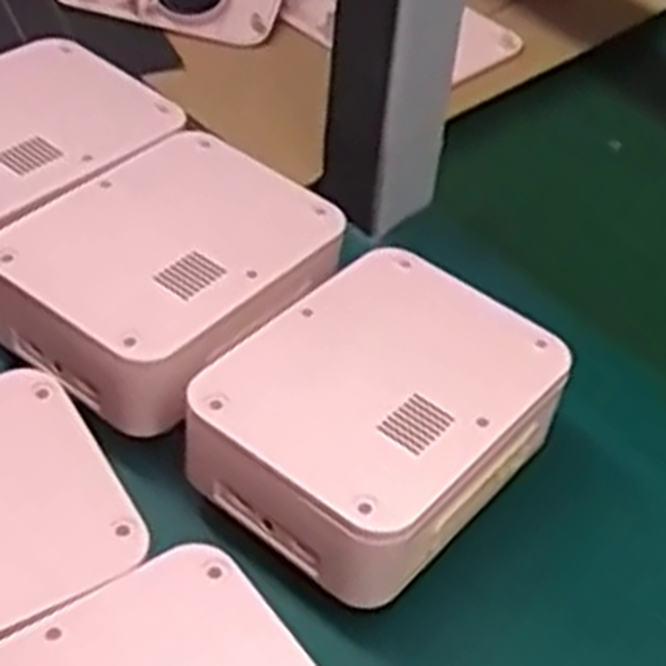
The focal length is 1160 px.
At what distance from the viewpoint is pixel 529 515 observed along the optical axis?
17.40 inches

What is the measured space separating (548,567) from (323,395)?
0.352ft

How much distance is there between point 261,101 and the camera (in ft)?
2.089

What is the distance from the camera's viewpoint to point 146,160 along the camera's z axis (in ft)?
1.672

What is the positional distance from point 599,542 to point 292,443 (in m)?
0.126

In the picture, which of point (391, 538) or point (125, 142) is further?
point (125, 142)

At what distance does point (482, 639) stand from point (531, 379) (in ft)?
0.317

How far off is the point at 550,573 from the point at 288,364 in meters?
0.125

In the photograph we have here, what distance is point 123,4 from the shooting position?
0.628 meters

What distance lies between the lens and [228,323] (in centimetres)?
44.2

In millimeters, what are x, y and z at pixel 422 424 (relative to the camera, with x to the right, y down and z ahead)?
(32, 32, 412)

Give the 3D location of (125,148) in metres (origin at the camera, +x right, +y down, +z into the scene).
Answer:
(-0.091, -0.081, 0.508)

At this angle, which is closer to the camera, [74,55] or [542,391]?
[542,391]

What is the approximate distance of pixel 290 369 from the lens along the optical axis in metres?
0.426

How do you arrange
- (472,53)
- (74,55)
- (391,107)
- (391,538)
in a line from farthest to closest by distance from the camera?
(472,53) → (74,55) → (391,107) → (391,538)

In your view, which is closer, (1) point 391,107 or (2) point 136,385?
(2) point 136,385

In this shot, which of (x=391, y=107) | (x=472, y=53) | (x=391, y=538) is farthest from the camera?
(x=472, y=53)

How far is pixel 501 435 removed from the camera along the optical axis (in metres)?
0.416

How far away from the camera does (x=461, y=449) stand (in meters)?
0.406

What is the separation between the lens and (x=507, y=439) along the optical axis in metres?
0.418

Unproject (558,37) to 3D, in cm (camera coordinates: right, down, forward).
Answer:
(13.4, -17.6, 68.0)

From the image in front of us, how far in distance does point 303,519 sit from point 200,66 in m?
0.307

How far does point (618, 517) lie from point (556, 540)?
0.085 feet
